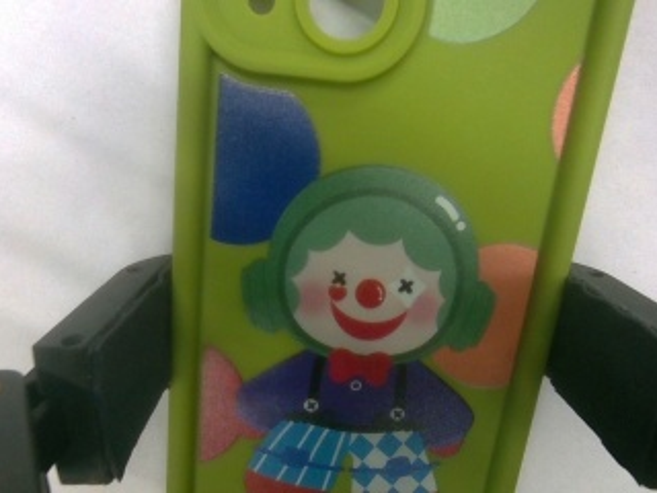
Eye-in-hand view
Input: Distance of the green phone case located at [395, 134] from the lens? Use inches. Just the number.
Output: 2.9
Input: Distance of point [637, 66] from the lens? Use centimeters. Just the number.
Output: 9.4
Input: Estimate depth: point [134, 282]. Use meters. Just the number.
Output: 0.076
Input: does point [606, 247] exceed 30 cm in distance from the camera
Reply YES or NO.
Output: NO
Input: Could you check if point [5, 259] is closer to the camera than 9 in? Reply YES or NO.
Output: YES
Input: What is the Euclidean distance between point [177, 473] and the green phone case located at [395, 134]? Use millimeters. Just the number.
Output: 77
